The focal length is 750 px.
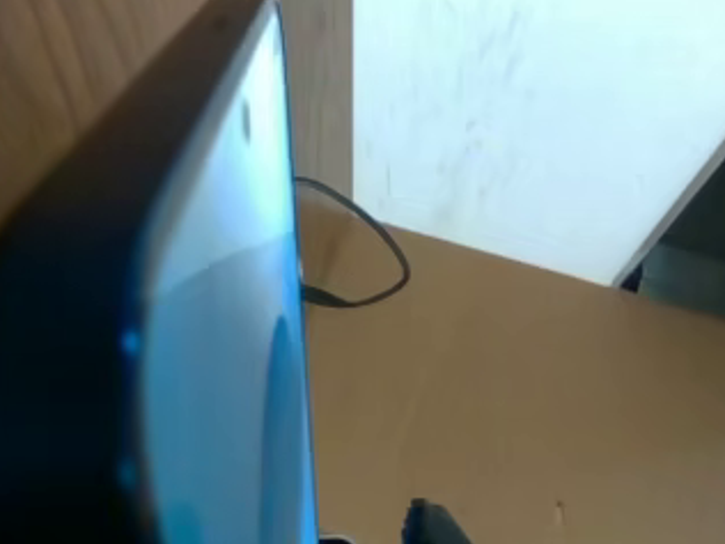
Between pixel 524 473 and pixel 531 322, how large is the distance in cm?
19.1

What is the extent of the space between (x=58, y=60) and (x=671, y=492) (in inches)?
32.70

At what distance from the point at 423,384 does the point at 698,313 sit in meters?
0.361

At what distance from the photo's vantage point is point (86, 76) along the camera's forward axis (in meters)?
0.303

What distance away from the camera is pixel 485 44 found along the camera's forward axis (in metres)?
0.664

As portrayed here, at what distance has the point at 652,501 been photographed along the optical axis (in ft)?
2.861

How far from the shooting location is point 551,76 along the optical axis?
2.217 ft

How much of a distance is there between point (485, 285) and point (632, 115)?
0.347m

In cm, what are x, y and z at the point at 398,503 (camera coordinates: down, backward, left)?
(27.4, -88.0, -4.1)

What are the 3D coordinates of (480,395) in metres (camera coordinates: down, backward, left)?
(0.153, -0.928, -0.144)

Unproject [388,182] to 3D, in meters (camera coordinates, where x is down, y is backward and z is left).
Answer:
(-0.111, -0.932, -0.031)

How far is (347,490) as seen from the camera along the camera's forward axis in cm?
88.9

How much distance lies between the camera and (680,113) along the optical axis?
2.205ft

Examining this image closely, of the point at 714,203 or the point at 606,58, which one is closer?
the point at 606,58

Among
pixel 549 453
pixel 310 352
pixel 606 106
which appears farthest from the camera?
pixel 310 352

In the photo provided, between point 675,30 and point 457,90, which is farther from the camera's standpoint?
point 457,90

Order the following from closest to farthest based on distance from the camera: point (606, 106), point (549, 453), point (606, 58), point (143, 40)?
point (143, 40), point (606, 58), point (606, 106), point (549, 453)

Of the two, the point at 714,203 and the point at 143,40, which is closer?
the point at 143,40

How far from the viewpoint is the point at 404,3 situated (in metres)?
0.649

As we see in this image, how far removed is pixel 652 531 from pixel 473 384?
259 mm

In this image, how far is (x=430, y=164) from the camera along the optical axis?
865 mm

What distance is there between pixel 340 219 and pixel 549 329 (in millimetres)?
301

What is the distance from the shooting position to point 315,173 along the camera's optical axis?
751 millimetres
